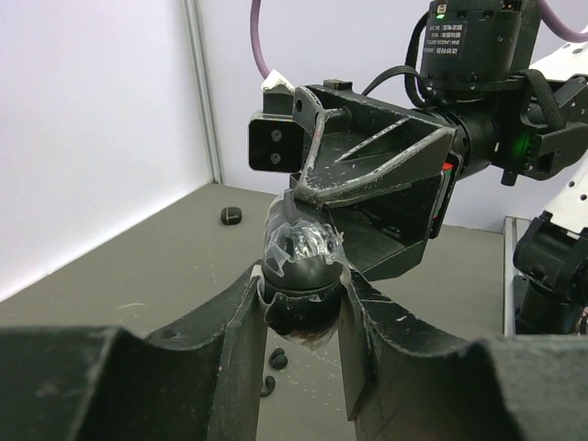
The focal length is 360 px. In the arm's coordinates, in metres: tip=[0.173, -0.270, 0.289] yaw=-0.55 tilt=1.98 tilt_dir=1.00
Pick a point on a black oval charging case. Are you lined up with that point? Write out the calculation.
Black oval charging case: at (303, 265)
Spot straight below the gripper: (301, 267)
Gap right in the picture ≈ 0.003 m
Gap up in the picture ≈ -0.035 m
Picture right, in the arm's axes = (cos(yaw), sin(yaw)) = (cos(-0.55), sin(-0.55)) = (0.853, -0.523)
Picture up, in the arm's axes = (-sin(yaw), cos(yaw)) = (0.523, 0.853)
Move = gap right × picture right + gap up × picture up = 0.003 × (0.853, -0.523) + (-0.035) × (0.523, 0.853) = (-0.016, -0.031) m
Goal = tip + move = (0.173, -0.270) + (-0.016, -0.031) = (0.157, -0.301) m
Length of the move = √((-0.016)² + (-0.031)²) = 0.035 m
Lined up (within 0.02 m)? 0.035 ≥ 0.02, so no
